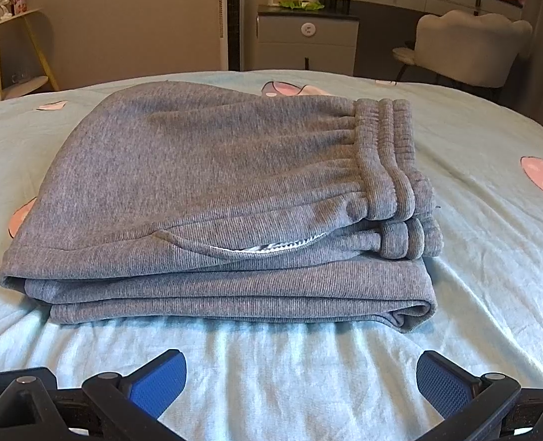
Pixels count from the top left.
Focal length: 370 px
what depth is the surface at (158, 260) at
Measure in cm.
21.3 cm
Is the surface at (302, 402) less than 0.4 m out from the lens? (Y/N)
Y
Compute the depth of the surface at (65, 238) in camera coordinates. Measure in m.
0.227 m
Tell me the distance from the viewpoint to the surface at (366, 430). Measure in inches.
6.9 in
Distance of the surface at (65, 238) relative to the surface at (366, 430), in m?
0.224 m
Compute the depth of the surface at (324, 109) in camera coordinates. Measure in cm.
32.6 cm
